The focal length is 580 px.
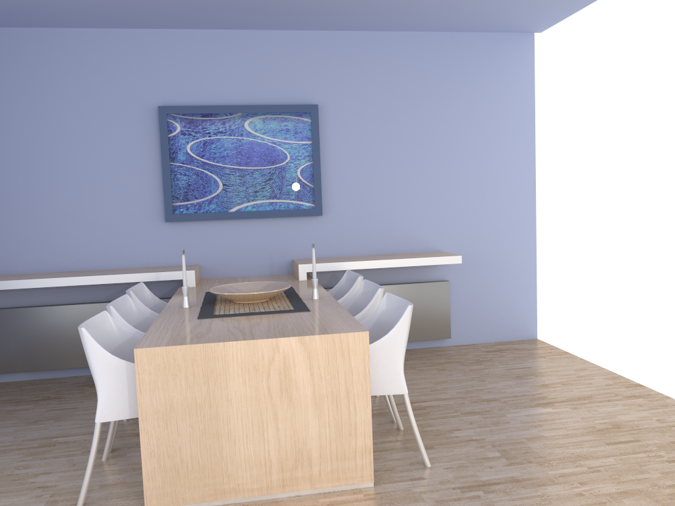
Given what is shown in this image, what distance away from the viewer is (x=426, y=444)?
3095 millimetres

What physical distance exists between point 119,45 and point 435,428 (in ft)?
11.9

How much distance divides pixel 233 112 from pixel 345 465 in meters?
3.00

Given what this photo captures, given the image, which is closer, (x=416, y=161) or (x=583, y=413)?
(x=583, y=413)

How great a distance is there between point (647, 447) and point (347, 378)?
1619mm

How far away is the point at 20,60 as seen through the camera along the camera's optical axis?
4.41m

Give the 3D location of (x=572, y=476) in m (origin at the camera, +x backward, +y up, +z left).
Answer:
(-2.68, -1.03, -1.08)

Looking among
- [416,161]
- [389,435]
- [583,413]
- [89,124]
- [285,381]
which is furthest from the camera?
[416,161]

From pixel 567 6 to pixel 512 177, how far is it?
55.8 inches

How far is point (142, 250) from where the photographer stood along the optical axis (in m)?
4.66

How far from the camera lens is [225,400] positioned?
2.51 metres

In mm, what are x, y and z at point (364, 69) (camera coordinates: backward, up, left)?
(-4844, 1521, -221)

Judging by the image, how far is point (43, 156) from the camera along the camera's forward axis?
14.7 feet

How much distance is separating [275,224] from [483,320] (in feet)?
6.65

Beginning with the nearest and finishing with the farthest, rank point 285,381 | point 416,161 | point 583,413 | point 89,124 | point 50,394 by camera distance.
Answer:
point 285,381 < point 583,413 < point 50,394 < point 89,124 < point 416,161

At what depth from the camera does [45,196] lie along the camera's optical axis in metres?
4.51

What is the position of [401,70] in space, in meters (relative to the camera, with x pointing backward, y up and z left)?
(-4.90, 1.53, -0.54)

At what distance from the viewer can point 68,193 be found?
4.54 metres

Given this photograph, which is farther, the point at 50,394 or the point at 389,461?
the point at 50,394

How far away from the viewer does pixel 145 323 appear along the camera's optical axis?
3574 millimetres

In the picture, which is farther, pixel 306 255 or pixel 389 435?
pixel 306 255

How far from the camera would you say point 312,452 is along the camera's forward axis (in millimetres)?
2597

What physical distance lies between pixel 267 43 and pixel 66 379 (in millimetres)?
3099
